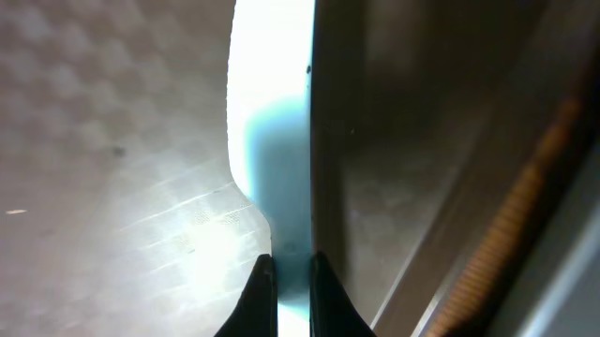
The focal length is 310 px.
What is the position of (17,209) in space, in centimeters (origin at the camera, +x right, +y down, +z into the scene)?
(-12.9, 2.0, 13.9)

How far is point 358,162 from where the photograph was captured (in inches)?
5.15

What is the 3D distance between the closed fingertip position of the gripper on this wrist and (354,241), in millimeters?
51

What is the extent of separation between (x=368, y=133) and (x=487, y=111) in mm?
50

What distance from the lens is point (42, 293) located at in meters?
0.149

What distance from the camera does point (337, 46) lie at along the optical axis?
4.75 inches

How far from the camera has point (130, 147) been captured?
132 millimetres

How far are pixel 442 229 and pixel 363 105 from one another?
0.067 m

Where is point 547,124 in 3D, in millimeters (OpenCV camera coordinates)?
(105, -17, 126)

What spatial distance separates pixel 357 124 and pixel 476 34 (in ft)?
0.191

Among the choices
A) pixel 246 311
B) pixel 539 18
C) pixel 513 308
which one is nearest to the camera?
pixel 246 311

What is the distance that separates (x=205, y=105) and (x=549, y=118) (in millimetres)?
144

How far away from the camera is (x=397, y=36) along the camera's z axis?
0.120 metres

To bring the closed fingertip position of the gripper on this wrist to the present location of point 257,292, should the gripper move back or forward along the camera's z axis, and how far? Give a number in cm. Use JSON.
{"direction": "back", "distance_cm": 2.3}

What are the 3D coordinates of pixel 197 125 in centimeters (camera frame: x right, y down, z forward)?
(-4.3, -1.7, 13.0)

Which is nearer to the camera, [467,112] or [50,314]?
[467,112]

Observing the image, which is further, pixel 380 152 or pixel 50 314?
pixel 50 314

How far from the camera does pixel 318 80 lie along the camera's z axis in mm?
123

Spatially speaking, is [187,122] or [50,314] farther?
[50,314]

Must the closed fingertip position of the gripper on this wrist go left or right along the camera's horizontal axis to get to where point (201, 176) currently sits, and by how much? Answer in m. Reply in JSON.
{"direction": "left", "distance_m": 0.042}

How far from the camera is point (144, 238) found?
0.141 metres

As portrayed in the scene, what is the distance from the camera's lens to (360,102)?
4.95 inches

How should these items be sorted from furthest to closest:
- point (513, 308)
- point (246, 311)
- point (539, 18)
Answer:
1. point (513, 308)
2. point (539, 18)
3. point (246, 311)

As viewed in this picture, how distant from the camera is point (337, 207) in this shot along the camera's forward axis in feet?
0.443

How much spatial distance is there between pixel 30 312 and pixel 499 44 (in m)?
0.248

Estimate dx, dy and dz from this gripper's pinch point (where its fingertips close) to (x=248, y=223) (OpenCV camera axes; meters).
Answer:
(-0.022, -0.009, 0.044)

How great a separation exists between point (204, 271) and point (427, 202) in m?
0.108
